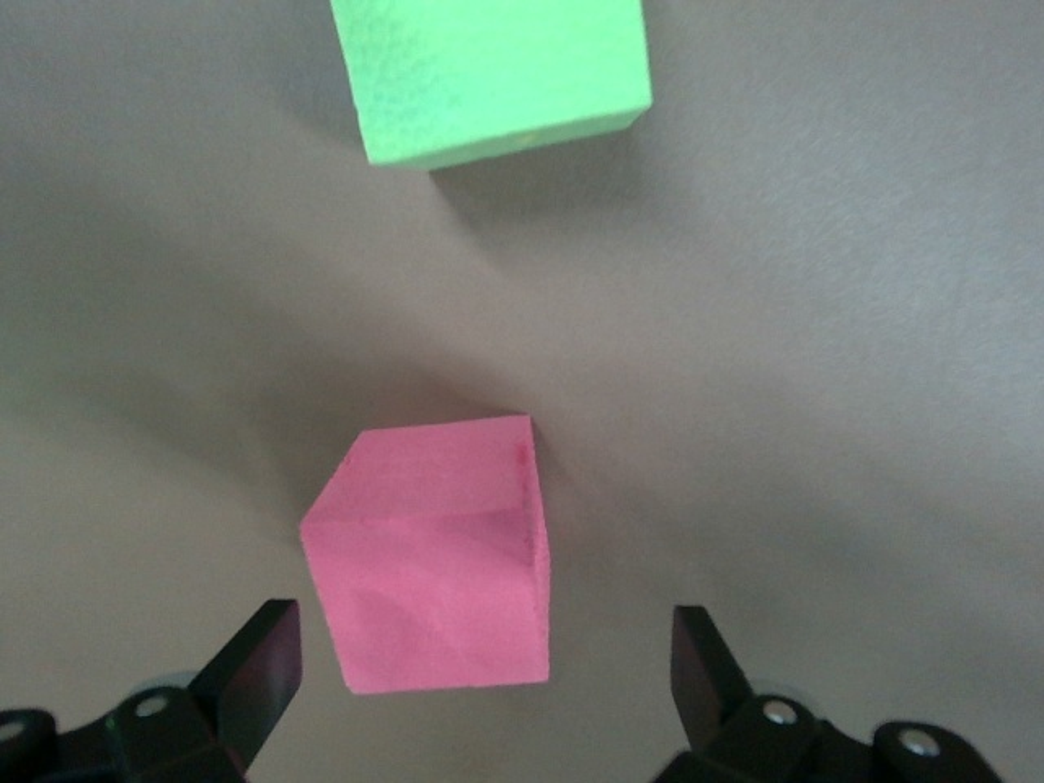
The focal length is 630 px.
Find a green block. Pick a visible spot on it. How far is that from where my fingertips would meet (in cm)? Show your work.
Where the fingertips would meet: at (487, 637), depth ≈ 16.4 cm
Green block: at (491, 74), depth ≈ 12.3 cm
Ahead = object depth - fingertip depth = 12.3 - 16.4 = -4.1 cm
Right of the fingertips ≈ 0.3 cm
Down from the fingertips ≈ -12.6 cm
Straight-line distance = √(ahead² + right² + down²) = √((-4.1)² + 0.3² + (-12.6)²) = 13.3 cm
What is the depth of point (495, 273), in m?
0.20
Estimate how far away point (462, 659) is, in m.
0.17
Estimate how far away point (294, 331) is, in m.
0.21
